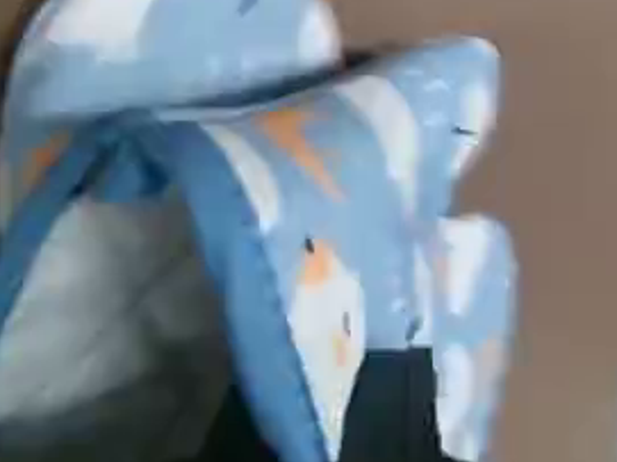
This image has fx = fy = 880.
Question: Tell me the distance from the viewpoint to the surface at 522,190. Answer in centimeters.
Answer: Depth: 38.8 centimeters.

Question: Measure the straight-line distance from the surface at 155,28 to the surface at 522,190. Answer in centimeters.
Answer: Approximately 21.8 centimeters.

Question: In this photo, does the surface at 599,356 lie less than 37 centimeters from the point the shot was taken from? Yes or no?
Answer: No.

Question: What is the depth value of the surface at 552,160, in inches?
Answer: I'd estimate 15.8 inches.

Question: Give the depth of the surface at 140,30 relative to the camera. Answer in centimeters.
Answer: Its depth is about 21.5 centimeters.

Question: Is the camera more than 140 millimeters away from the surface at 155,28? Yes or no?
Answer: Yes.

